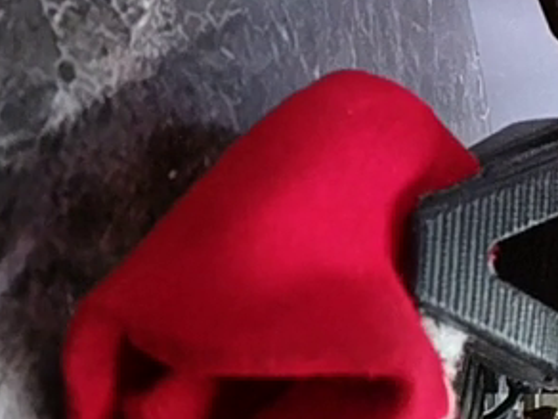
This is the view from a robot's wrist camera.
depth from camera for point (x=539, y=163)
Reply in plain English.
Roughly 115 mm from the viewpoint.
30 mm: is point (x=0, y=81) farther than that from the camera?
yes
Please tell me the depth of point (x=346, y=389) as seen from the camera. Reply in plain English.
Approximately 83 mm.
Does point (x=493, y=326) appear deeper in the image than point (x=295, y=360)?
yes
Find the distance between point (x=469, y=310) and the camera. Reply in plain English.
Looks like 109 mm.
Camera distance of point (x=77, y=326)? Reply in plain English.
Point (x=77, y=326) sits about 79 mm away.
